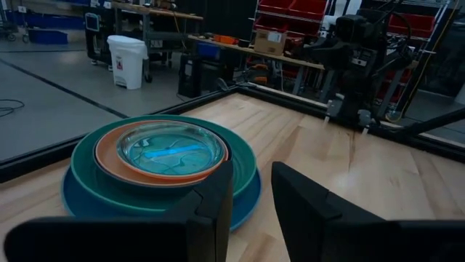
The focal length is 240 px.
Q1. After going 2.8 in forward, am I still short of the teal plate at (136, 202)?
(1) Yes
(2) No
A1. 1

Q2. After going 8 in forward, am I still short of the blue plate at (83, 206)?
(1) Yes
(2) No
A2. 2

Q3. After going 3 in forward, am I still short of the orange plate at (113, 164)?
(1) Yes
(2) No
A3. 1

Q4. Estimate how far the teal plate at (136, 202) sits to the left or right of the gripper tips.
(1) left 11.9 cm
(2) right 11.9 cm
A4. 1

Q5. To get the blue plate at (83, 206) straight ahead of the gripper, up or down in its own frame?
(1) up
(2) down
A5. 2

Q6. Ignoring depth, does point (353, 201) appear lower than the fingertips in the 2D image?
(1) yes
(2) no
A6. 1

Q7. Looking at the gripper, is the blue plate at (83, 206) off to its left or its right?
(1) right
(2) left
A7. 2

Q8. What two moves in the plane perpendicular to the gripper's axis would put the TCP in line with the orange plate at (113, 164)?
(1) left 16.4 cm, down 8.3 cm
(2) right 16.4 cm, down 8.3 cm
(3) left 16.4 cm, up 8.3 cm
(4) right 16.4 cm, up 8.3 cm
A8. 1

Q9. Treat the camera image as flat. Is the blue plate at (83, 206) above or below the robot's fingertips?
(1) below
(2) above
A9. 1

